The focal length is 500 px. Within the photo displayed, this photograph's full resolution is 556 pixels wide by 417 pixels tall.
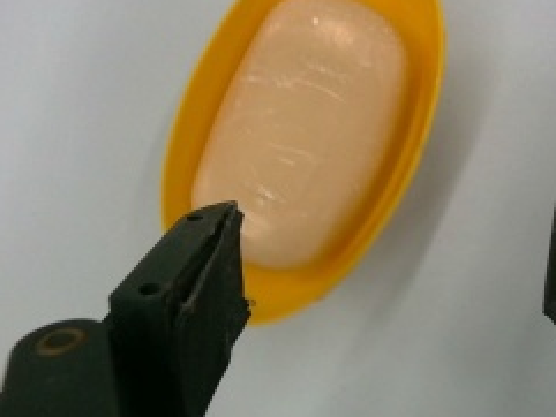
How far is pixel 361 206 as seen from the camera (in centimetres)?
17.8

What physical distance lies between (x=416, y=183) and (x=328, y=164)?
0.041m

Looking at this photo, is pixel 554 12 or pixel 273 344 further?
pixel 273 344

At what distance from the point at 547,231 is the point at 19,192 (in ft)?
0.769

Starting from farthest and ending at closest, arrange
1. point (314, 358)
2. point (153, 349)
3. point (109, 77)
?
point (109, 77) → point (314, 358) → point (153, 349)

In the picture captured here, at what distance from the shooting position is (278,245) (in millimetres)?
183

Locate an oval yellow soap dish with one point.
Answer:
(409, 26)

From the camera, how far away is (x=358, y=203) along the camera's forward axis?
0.582ft

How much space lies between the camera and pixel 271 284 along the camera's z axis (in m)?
0.181

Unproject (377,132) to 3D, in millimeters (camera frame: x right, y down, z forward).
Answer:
(35, -27, 173)

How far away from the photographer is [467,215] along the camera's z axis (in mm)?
188

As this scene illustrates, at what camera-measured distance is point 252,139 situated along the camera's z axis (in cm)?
18.7

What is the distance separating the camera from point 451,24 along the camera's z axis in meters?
0.187

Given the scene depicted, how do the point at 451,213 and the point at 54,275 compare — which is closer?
the point at 451,213

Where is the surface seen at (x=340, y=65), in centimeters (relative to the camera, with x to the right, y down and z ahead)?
(2.2, -5.1, 17.5)

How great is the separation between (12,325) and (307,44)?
192 millimetres

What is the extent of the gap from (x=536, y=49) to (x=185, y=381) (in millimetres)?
175

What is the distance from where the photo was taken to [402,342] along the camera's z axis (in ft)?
0.651
